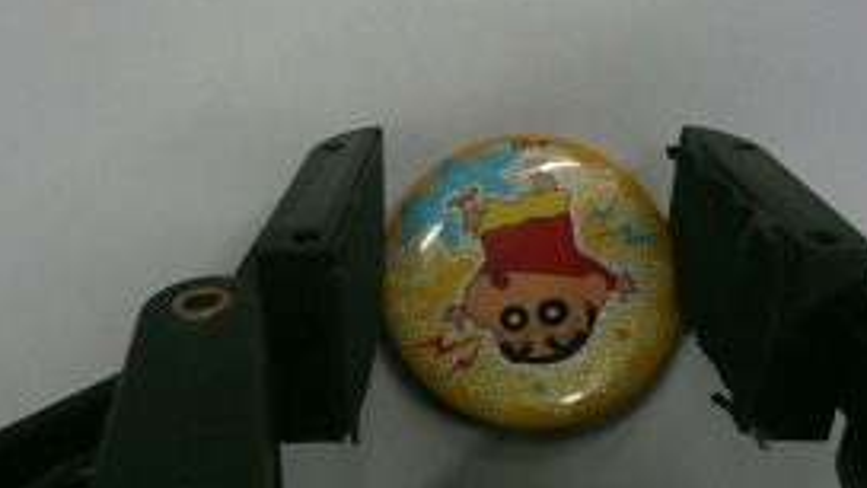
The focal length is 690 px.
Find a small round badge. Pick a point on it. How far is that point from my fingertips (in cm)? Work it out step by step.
Where the fingertips would meet: pixel (524, 206), depth ≈ 11.4 cm
Small round badge: pixel (527, 247), depth ≈ 9.0 cm
Ahead = object depth − fingertip depth = 9.0 − 11.4 = -2.4 cm
Right of the fingertips ≈ -0.2 cm
Down from the fingertips ≈ 0.4 cm
Distance = √(ahead² + right² + down²) = √((-2.4)² + (-0.2)² + 0.4²) = 2.4 cm
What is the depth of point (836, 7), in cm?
12.7
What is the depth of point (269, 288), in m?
0.071
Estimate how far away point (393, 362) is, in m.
0.094
